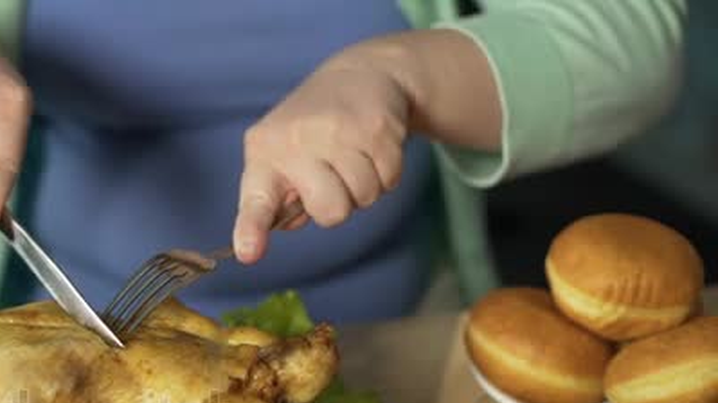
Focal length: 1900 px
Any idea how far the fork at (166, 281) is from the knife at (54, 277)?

The straight-line distance between the fork at (166, 281) and the knife at (54, 277) is 6.2 cm.

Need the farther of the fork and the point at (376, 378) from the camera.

Between the point at (376, 378) and the fork, the one that lies farther from the camera is the point at (376, 378).

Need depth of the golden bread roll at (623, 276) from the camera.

Relative to the camera, the golden bread roll at (623, 276) sits at a depth of 111.0 cm.

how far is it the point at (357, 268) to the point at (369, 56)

distance from the point at (357, 268) to the point at (369, 56) is roughly 26.7 cm

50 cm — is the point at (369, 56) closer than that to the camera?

No.

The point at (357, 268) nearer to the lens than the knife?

No.

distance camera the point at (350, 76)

The photo places the point at (350, 76) at a depth of 112.7 cm.

